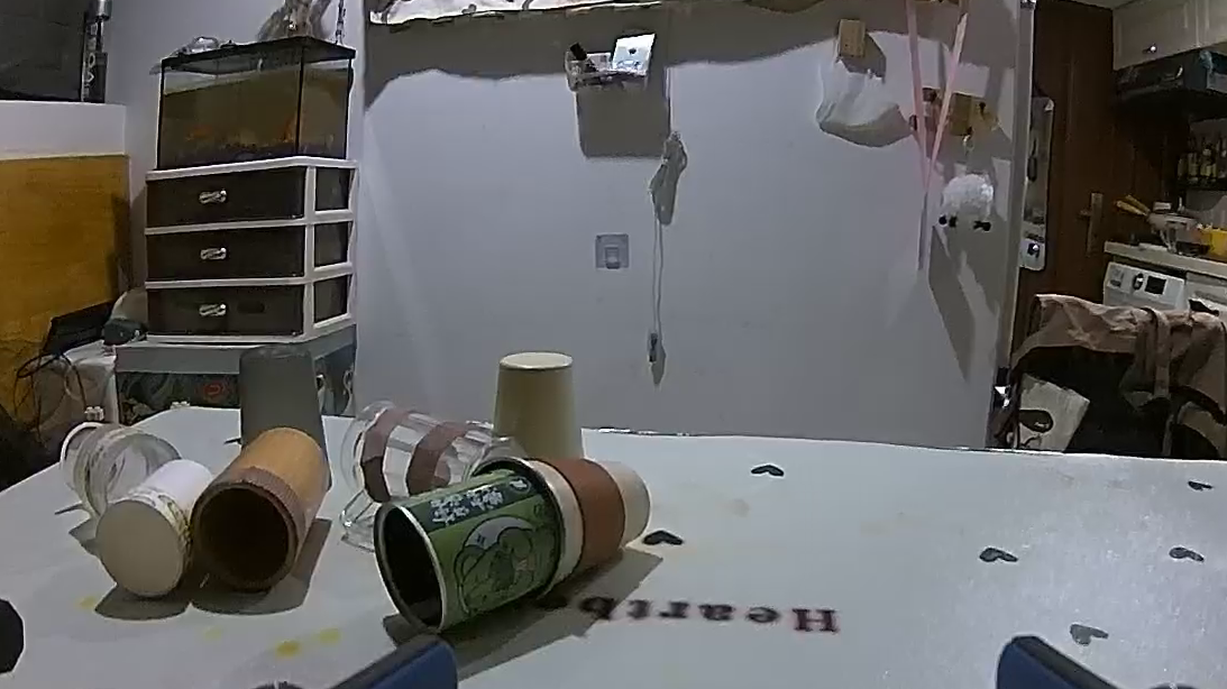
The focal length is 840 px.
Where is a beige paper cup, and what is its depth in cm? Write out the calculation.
Position in the image: (536, 403)
Edges: (494, 406), (574, 406)
Apparent size = 574 - 494 = 80 px
True size ~ 6.1 cm
Distance from the camera = focal length * true size / apparent size = 840 * 6.1 / 80 = 64.0 cm
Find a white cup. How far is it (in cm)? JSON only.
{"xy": [149, 527], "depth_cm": 41.3}
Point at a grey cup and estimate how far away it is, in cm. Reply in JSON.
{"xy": [280, 388], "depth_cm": 58.1}
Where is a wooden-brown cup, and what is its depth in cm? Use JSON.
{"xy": [256, 522], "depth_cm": 48.1}
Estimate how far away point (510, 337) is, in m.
1.418
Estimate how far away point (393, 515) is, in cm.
43.5
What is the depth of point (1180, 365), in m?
1.358
